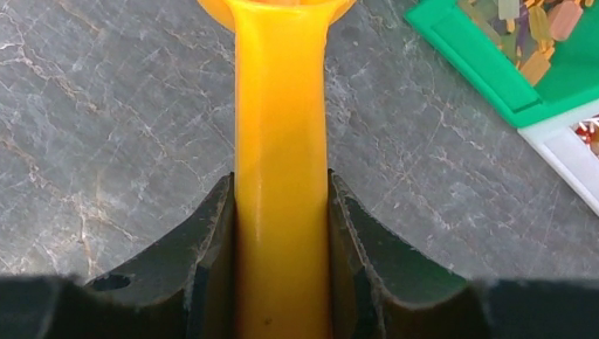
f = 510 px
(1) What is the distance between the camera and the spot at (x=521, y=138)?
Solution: 0.393 m
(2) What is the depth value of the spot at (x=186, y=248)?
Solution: 0.091 m
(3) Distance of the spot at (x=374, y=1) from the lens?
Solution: 0.333 m
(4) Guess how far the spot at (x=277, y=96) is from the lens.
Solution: 0.125 m
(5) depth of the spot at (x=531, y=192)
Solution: 0.408 m
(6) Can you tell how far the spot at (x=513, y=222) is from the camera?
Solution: 0.409 m
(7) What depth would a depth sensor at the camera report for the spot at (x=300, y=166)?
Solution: 0.121 m
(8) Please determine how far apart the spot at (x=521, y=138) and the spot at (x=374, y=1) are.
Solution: 0.161 m
